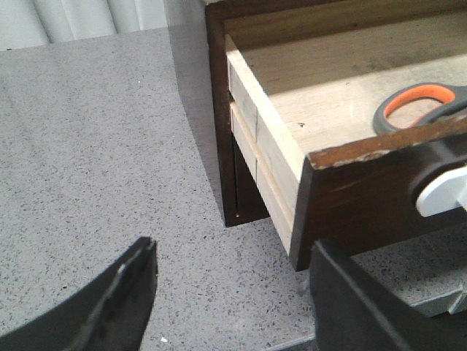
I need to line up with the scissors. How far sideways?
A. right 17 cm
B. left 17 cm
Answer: A
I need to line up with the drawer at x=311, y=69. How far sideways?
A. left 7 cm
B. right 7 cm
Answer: B
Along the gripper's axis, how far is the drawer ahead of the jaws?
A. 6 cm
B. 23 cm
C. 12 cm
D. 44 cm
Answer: B
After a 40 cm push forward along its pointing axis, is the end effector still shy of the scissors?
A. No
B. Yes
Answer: A
